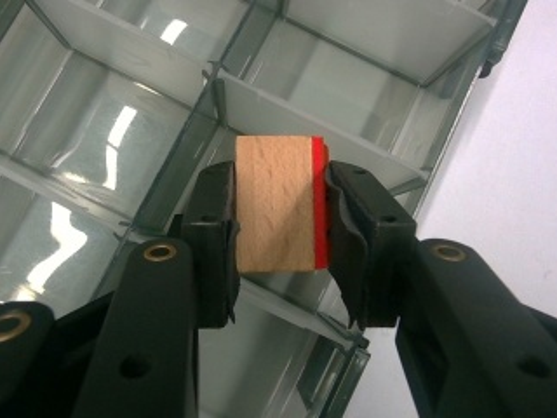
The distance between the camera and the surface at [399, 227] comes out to 7.3 centimeters.
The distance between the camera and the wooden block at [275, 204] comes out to 9.1 centimeters.
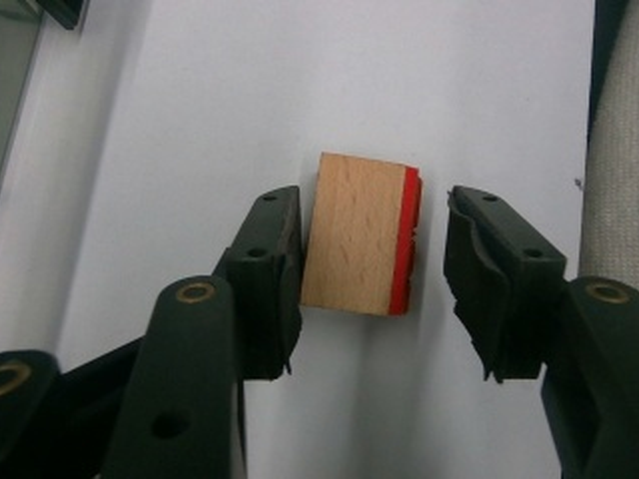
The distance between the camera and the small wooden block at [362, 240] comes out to 9.9 centimeters.
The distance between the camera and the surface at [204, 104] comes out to 11.8 centimeters.
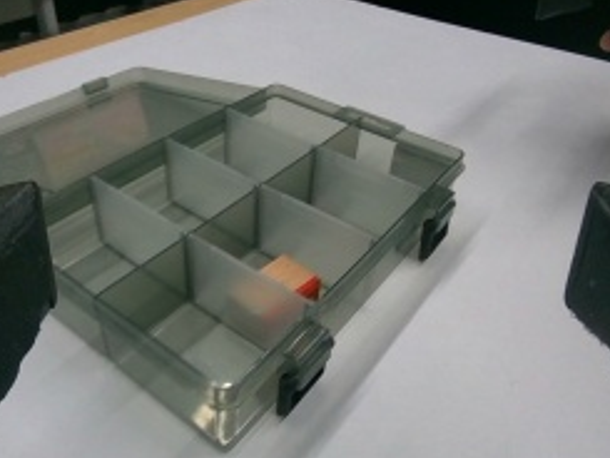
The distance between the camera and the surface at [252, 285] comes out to 21.2 centimeters.
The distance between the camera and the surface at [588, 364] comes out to 24.3 centimeters.
